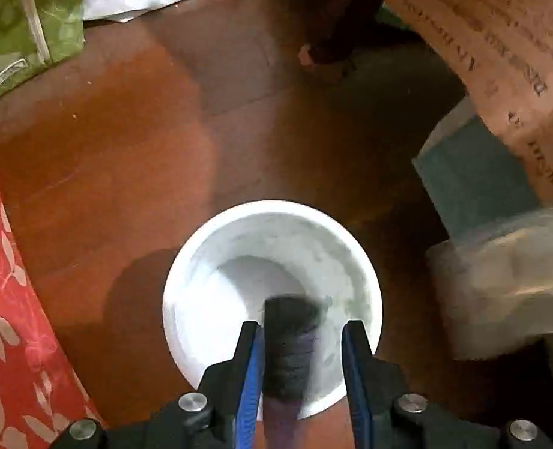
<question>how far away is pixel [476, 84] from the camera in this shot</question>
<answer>0.239 meters</answer>
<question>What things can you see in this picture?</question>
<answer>There is a round white dish, a dark object between the gripper's black fingers, some patterned fabrics and a reddish-brown surface.</answer>
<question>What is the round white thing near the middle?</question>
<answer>It looks like a white bowl or dish.</answer>
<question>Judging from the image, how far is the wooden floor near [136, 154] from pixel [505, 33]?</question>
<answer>0.458 meters</answer>
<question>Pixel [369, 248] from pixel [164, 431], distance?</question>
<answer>0.474 meters</answer>
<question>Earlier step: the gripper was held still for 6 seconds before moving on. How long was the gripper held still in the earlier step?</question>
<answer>6 seconds</answer>
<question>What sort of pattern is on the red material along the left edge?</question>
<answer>It has a pale leaf-like or floral print.</answer>
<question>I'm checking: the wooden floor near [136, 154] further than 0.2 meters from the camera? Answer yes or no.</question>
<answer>yes</answer>
